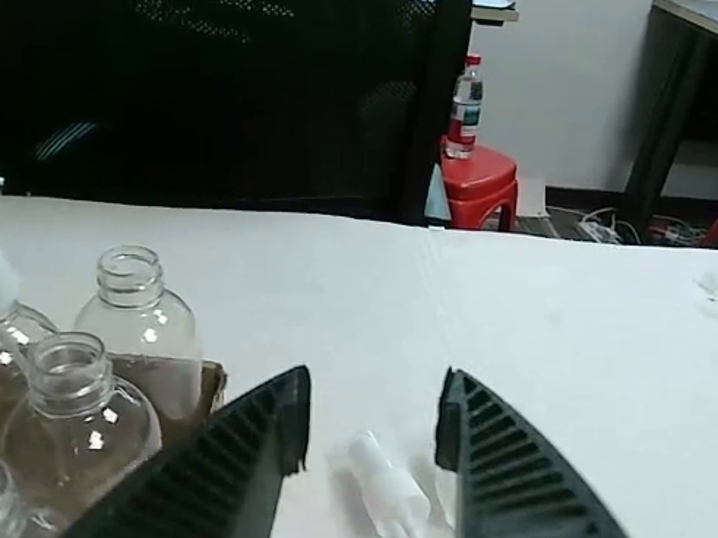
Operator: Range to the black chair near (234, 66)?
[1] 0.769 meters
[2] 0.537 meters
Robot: 2
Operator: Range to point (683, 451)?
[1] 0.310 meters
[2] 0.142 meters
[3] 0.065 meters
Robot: 1
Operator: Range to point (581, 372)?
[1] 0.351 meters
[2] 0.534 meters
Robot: 1
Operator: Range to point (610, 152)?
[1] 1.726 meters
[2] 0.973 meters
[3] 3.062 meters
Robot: 1
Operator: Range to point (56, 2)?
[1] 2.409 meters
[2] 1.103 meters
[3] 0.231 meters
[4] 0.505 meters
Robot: 4
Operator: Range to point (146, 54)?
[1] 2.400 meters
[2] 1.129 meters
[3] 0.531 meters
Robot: 3
